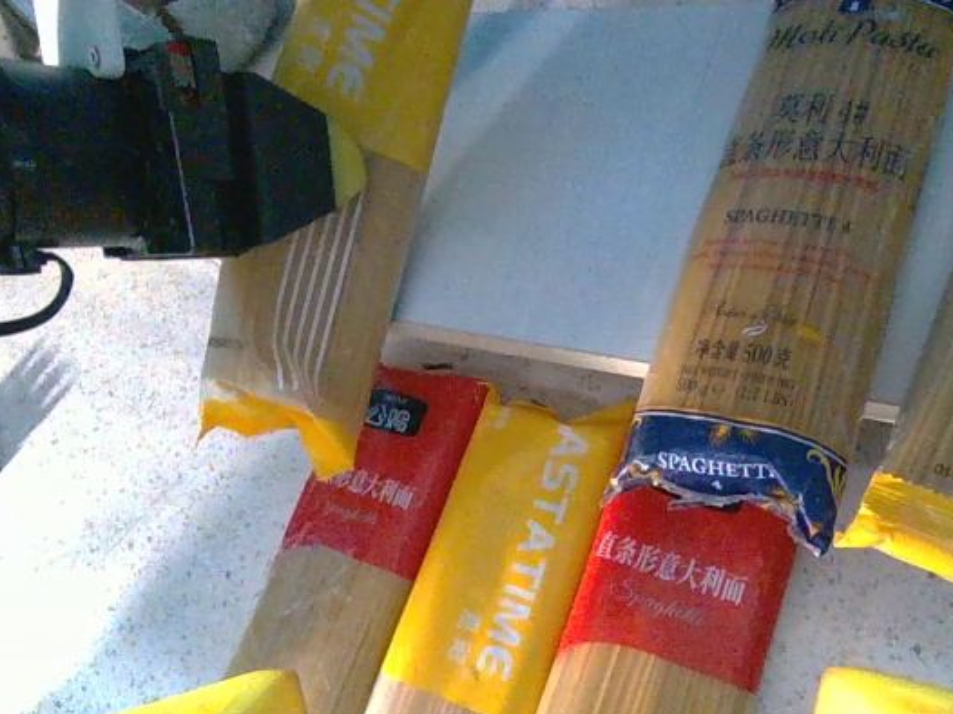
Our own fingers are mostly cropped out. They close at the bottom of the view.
Ignoring sideways offset, the yellow pack at 510,580 is ahead of the fingertips along the tool axis by 18.3 cm.
The side of the gripper that the red pack at 682,598 is on is the right.
The side-to-side move that centers the gripper on the yellow pack at 510,580 is 1.9 cm left.
